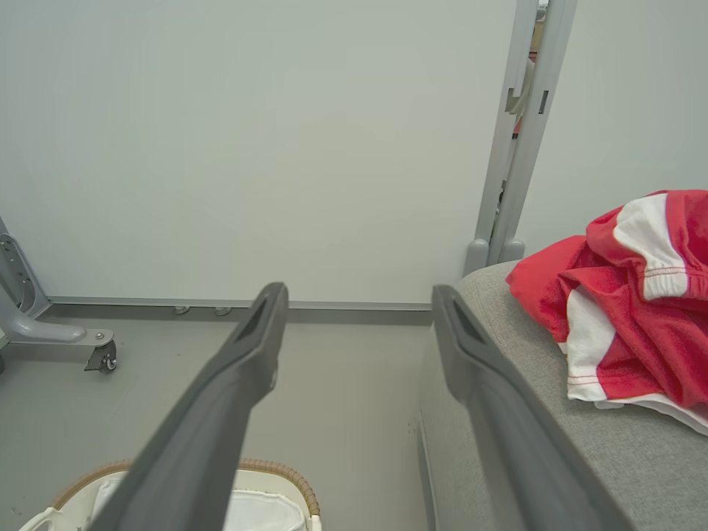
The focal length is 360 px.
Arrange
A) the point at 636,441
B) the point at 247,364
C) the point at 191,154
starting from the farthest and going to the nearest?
the point at 191,154 > the point at 636,441 > the point at 247,364

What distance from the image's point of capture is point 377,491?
0.537 m

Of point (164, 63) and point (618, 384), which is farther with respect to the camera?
point (164, 63)

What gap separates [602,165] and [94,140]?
923 millimetres

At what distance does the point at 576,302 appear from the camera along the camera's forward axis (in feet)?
0.873

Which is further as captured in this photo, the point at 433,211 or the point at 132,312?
the point at 132,312

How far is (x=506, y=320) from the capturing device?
0.353 m

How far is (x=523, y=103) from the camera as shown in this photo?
0.613 metres

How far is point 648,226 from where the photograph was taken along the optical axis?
247mm

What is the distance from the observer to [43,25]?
0.571 meters

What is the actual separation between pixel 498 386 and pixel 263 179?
2.208 feet

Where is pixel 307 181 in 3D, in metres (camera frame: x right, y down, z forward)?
(-0.088, -0.157, 0.686)

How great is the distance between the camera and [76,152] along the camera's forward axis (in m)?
0.673

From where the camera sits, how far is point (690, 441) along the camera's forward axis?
0.209m

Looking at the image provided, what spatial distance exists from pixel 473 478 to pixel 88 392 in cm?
77.6

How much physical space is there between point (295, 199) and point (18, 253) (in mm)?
660

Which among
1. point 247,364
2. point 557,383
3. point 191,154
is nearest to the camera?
point 247,364

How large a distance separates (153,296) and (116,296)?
93mm

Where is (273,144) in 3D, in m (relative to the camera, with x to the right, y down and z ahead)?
(-0.145, -0.215, 0.657)

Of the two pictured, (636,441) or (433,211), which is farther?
(433,211)

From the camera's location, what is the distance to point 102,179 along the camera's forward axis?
0.698 m

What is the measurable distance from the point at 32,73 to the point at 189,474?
84.6 cm

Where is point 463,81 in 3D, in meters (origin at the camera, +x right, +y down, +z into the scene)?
(0.176, -0.295, 0.598)
